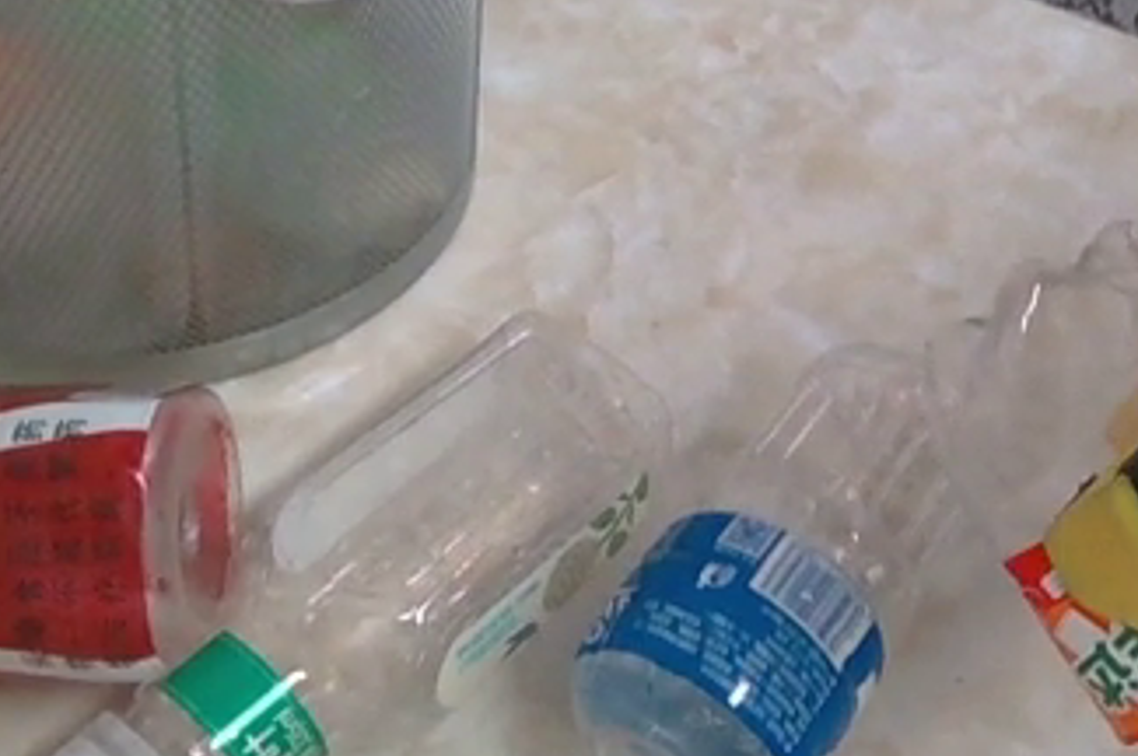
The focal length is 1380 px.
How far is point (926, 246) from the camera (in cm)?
49.6
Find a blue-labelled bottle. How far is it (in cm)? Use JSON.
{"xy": [733, 663], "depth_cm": 30.3}
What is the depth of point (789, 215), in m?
0.499
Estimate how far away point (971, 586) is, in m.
0.398
